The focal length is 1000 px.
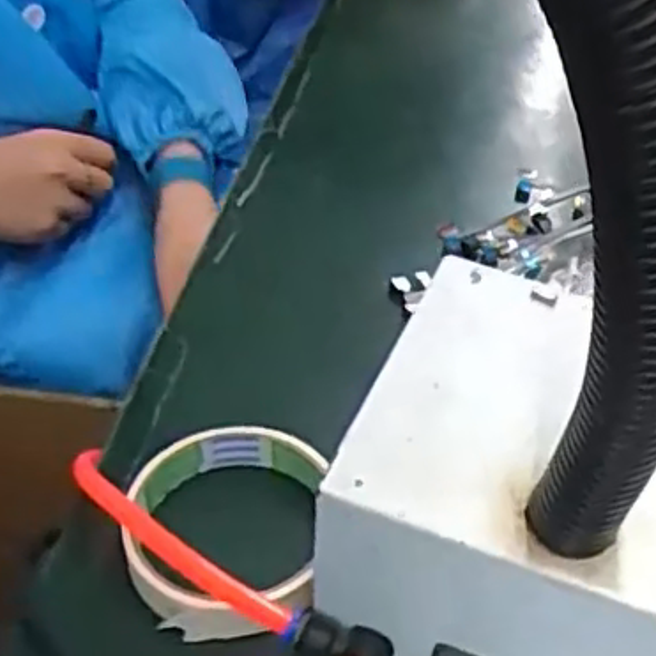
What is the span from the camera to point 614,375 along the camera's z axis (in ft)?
0.773

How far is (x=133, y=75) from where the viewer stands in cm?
72.7

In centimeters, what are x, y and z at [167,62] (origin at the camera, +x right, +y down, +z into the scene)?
(-11.5, -19.2, 73.4)

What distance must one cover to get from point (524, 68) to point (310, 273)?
19.6 centimetres

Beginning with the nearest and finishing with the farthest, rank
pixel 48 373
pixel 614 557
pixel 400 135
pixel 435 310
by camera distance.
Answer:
pixel 614 557, pixel 435 310, pixel 400 135, pixel 48 373

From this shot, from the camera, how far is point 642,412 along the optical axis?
0.238 metres

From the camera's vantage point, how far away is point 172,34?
2.492ft

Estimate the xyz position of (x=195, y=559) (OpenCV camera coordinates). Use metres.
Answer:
(-0.047, 0.084, 0.377)

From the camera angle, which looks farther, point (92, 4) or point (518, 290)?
point (92, 4)

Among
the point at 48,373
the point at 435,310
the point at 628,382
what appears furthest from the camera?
the point at 48,373

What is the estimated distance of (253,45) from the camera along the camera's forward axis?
965mm

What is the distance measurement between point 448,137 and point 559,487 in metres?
0.388

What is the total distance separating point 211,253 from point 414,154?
164 millimetres

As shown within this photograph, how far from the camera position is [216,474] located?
447mm

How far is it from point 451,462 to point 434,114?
36.1 centimetres

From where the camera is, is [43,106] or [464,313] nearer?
[464,313]

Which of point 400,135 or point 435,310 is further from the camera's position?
point 400,135

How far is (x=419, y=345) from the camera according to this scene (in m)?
0.351

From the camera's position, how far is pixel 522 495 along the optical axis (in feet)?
1.018

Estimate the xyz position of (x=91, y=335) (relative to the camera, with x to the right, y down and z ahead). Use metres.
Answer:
(-0.161, 0.004, 0.715)

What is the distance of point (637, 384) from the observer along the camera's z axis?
23.2 cm

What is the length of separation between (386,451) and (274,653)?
0.115m

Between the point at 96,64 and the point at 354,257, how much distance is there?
0.903ft
